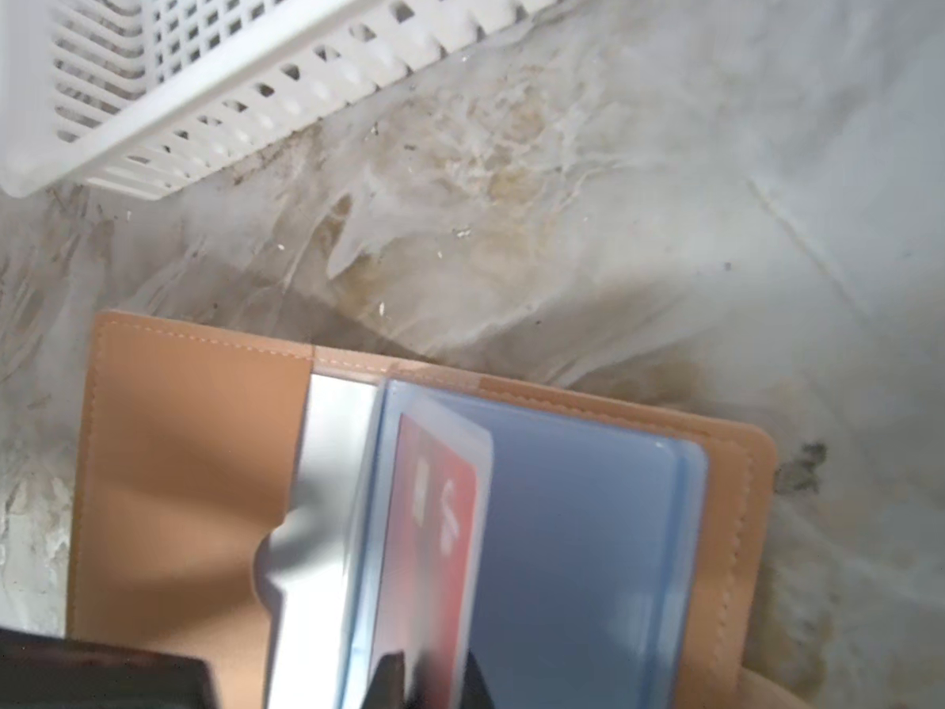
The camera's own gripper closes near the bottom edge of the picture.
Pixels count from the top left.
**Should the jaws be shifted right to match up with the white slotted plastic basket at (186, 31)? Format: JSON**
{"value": false}

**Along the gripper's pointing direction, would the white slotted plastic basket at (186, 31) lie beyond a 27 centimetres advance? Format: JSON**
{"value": false}

